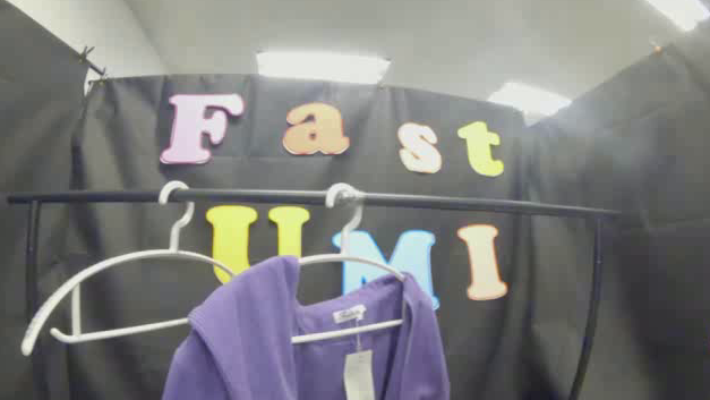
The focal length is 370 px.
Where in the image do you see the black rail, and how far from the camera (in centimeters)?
(309, 196), 46.7 centimeters

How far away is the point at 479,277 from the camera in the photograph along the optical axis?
4.092ft

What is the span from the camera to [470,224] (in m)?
1.304

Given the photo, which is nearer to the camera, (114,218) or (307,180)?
(114,218)

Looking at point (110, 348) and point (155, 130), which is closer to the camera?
point (110, 348)

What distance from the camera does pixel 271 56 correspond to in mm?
3176

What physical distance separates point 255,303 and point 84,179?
3.413 feet

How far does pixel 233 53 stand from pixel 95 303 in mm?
3049

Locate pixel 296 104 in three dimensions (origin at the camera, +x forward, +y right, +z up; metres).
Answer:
(1.343, -0.214, 0.423)

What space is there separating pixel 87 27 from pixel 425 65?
2.938 metres

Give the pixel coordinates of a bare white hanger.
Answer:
(117, 299)

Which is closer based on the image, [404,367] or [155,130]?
[404,367]

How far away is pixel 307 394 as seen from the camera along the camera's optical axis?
1.216ft

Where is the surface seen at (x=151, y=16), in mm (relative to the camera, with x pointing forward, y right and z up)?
(2306, -1576, 1844)

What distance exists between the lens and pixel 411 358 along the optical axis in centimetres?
46.2

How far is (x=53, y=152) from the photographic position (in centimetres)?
88.2

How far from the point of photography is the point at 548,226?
1.277 m

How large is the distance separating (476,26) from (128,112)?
280.1 centimetres

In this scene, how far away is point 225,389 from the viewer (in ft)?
0.871
